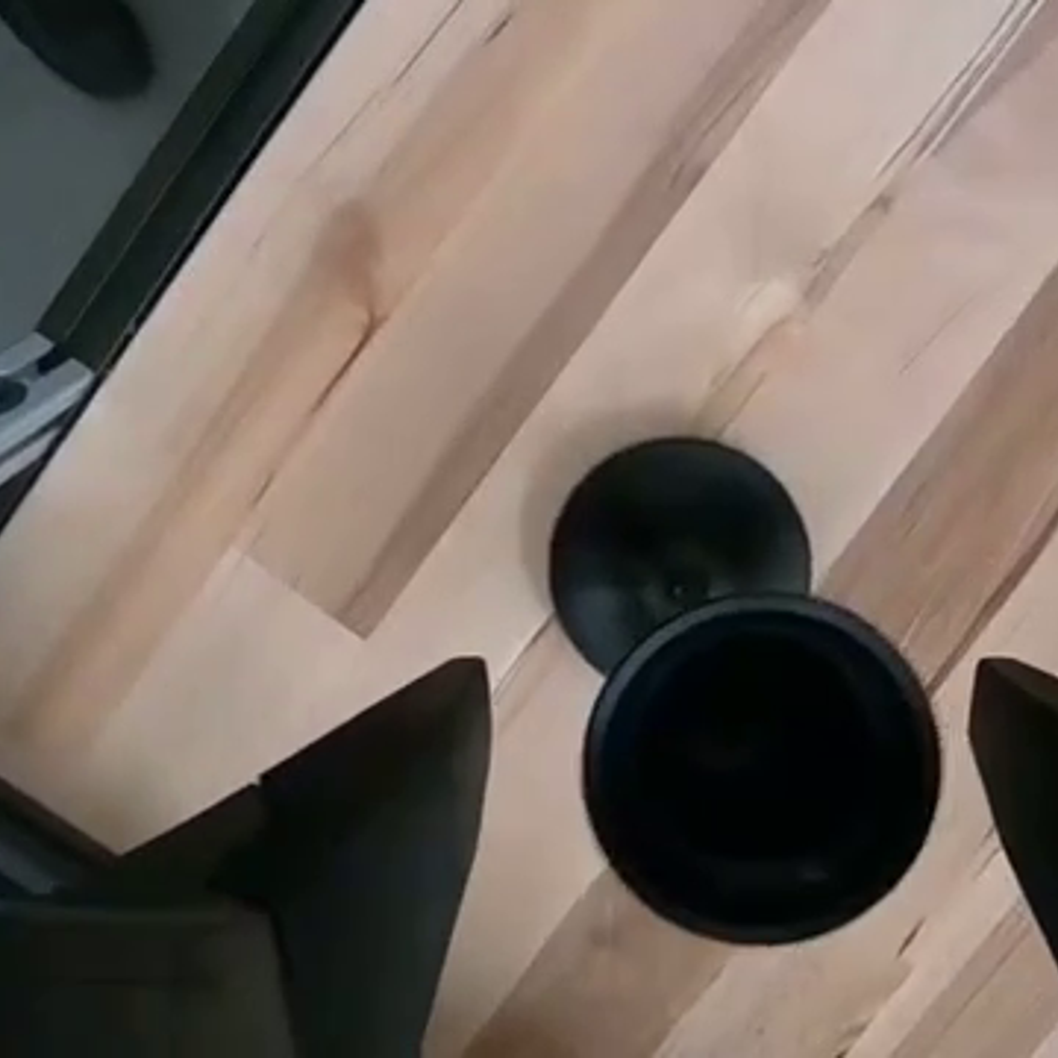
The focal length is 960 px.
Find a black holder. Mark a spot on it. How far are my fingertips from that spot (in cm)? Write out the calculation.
Where the fingertips would meet: at (751, 690), depth ≈ 10.9 cm
Black holder: at (762, 750), depth ≈ 9.6 cm
Ahead = object depth - fingertip depth = 9.6 - 10.9 = -1.3 cm
Right of the fingertips ≈ 0.0 cm
Down from the fingertips ≈ 0.4 cm
Straight-line distance = sqrt(ahead^2 + right^2 + down^2) = sqrt((-1.3)^2 + 0.0^2 + 0.4^2) = 1.4 cm
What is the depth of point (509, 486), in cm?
25.3
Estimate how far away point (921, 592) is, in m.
0.26
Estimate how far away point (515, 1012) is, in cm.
26.3
